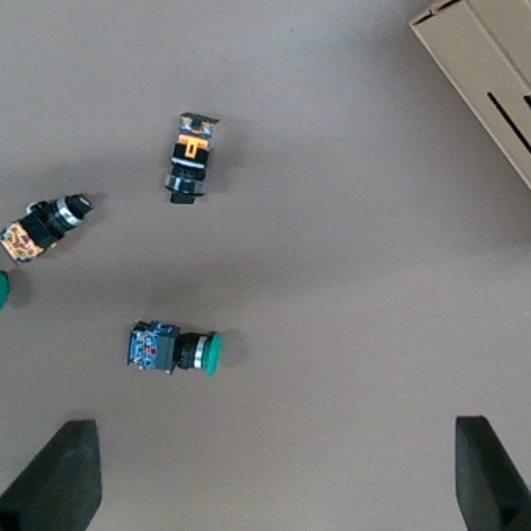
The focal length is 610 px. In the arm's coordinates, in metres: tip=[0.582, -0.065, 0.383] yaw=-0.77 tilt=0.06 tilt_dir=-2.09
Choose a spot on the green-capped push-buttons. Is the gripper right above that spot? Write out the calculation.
Green-capped push-buttons: pixel (173, 351)
Spot straight below the gripper: (295, 198)
Gap right in the picture: about -0.109 m
Gap up in the picture: about -0.132 m
Picture right, in the arm's axes = (cos(yaw), sin(yaw)) = (cos(-0.77), sin(-0.77)) = (0.718, -0.696)
Picture up, in the arm's axes = (-sin(yaw), cos(yaw)) = (0.696, 0.718)
Move = gap right * picture right + gap up * picture up = -0.109 * (0.718, -0.696) + (-0.132) * (0.696, 0.718) = (-0.170, -0.019) m
Goal = tip + move = (0.582, -0.065) + (-0.170, -0.019) = (0.412, -0.084) m
Length of the move = sqrt((-0.170)^2 + (-0.019)^2) = 0.171 m
Lined up (within 0.02 m)? 0.171 >= 0.02, so no
